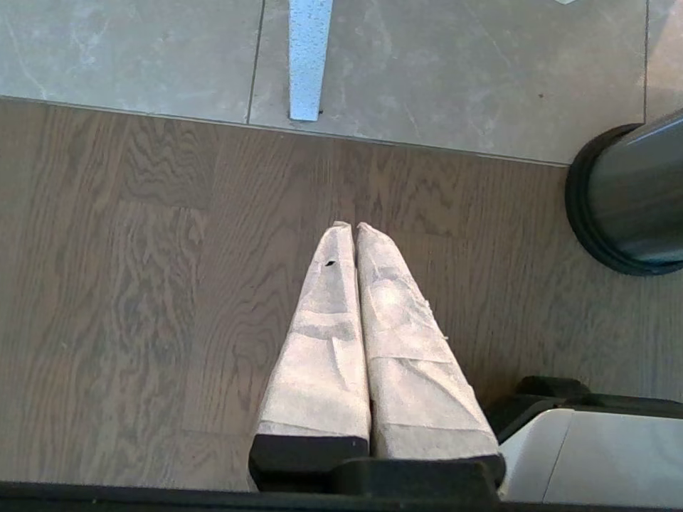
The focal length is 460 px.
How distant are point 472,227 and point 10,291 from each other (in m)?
0.68

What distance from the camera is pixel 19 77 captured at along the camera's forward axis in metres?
0.65

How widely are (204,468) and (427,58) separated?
692mm

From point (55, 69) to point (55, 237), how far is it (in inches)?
10.05

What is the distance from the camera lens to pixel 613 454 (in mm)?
428

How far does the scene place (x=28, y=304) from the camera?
61.9 cm

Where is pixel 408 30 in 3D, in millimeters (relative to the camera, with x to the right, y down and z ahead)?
(102, -351, 732)

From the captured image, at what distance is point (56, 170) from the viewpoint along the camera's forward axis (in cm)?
64.3

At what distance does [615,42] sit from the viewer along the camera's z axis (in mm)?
766

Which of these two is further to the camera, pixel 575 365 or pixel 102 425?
pixel 575 365

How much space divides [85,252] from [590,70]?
0.82 metres

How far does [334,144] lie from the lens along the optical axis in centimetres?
69.7

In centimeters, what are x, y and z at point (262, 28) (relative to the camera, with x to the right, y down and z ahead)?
(-12.2, -35.1, 70.7)

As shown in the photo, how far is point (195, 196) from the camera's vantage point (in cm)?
66.4

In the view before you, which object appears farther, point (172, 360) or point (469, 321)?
point (469, 321)

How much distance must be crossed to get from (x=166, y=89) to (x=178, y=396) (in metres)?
0.45

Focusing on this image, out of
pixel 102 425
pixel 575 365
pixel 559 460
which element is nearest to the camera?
pixel 559 460

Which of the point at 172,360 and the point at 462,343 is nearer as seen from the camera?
the point at 172,360

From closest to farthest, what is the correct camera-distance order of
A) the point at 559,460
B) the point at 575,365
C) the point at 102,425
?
the point at 559,460 → the point at 102,425 → the point at 575,365

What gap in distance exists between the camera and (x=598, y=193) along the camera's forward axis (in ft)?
2.23

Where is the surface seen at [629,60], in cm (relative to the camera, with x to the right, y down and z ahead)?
(45.4, -30.9, 76.4)

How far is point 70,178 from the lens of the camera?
64.5cm

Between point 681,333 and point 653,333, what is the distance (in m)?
0.04
